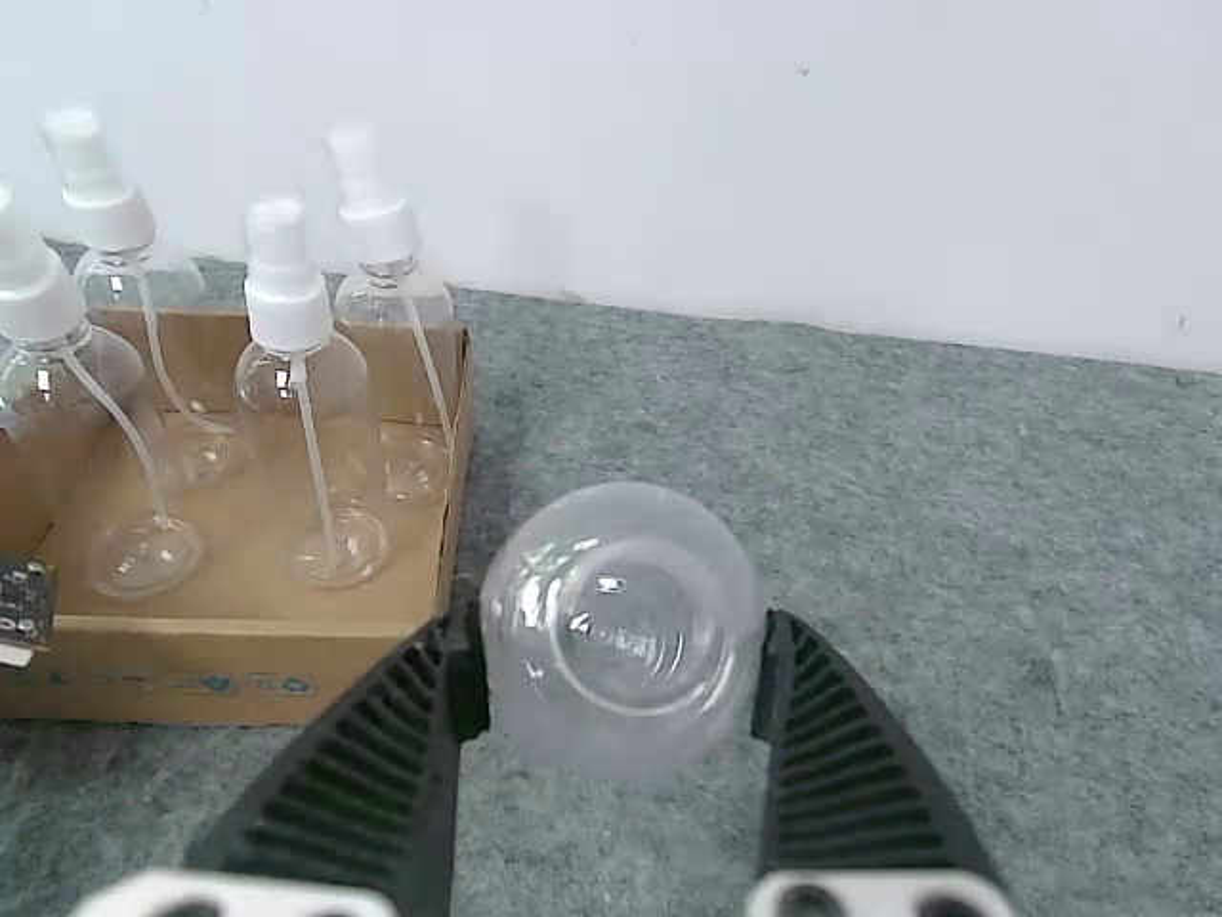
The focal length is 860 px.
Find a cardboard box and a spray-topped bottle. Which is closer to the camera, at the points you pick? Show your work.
Cardboard box: at (243, 644), depth ≈ 24.5 cm
Spray-topped bottle: at (128, 272), depth ≈ 29.1 cm
Compare the depths: 24.5 < 29.1
Closer: cardboard box
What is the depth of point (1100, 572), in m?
0.353
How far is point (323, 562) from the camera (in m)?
0.321
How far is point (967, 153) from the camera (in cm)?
40.6
